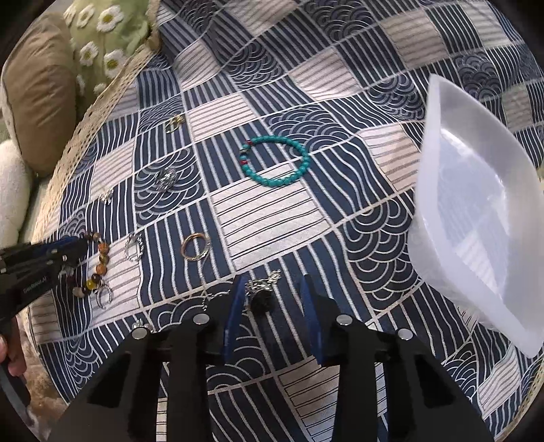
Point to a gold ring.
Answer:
(194,245)

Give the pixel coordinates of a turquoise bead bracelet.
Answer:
(275,165)

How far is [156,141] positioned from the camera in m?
0.21

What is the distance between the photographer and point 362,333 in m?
0.07

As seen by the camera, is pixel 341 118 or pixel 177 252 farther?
pixel 341 118

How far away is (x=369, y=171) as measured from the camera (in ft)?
0.55

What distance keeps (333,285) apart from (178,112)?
0.27 m

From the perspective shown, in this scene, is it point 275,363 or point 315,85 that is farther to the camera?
point 315,85

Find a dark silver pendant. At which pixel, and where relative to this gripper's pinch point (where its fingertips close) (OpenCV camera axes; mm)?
[260, 294], offset (-7, 7, -2)

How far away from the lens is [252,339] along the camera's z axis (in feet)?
0.39

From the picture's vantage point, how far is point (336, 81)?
218 millimetres

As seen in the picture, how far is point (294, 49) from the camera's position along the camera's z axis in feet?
0.67

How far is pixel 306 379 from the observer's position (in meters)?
0.11

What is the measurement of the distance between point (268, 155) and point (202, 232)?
0.290 ft

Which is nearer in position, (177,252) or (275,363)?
(275,363)

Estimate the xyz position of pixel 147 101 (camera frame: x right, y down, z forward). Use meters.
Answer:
(-0.193, -0.196, 0.245)

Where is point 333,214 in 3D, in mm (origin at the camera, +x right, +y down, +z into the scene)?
(47, -9, 152)

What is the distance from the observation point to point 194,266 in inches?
5.63

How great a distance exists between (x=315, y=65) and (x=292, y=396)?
34.4cm

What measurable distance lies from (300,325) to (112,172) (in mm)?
256

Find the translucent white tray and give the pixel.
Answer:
(476, 210)
